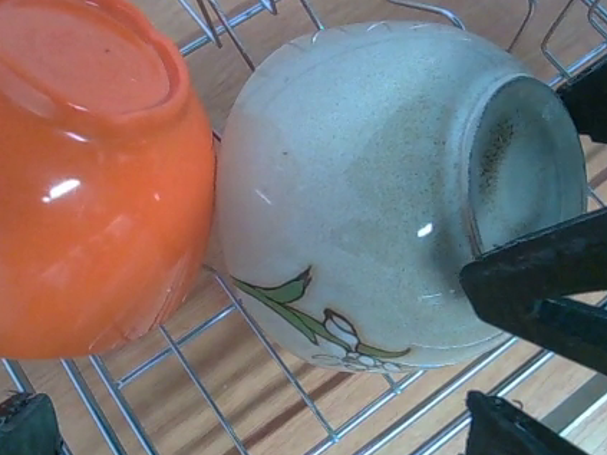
<question>Would the gripper still be short of the orange bowl near [0, 161] after advancing 6 cm in the direction it points?</question>
<answer>no</answer>
<question>Would the gripper still be short of the off-white bowl near [373, 190] after advancing 10 cm in the direction it points?</question>
<answer>no</answer>
<question>How much left-right adjustment before the fingers are lined up with the off-white bowl near [373, 190] in cm?</question>
<answer>2.7 cm right</answer>
<question>left or right of the jaws: the orange bowl near [0, 161]</question>
<answer>left</answer>
